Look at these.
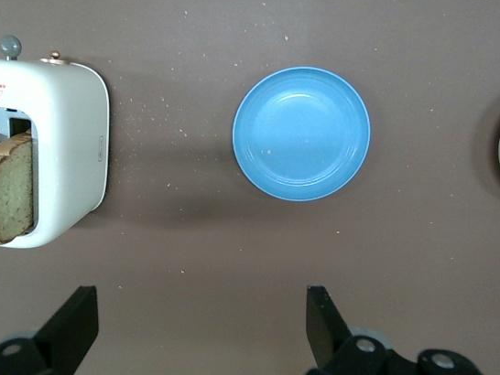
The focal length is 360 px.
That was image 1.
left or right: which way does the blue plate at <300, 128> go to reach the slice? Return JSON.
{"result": "left"}
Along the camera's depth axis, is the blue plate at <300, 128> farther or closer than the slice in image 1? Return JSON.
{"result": "farther"}
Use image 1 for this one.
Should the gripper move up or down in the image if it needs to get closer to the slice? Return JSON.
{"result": "up"}
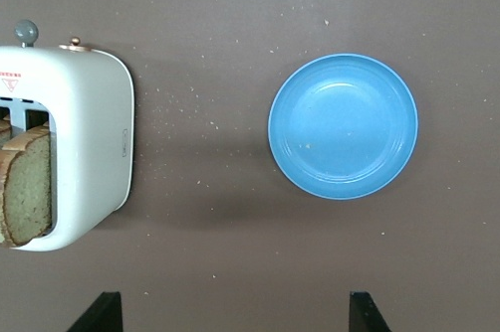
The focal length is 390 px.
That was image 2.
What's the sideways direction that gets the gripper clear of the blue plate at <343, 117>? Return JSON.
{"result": "left"}
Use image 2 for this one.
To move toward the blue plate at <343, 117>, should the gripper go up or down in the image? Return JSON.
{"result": "up"}
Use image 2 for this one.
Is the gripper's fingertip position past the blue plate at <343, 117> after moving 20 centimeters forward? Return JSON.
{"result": false}
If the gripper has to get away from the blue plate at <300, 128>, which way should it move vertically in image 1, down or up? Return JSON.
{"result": "down"}
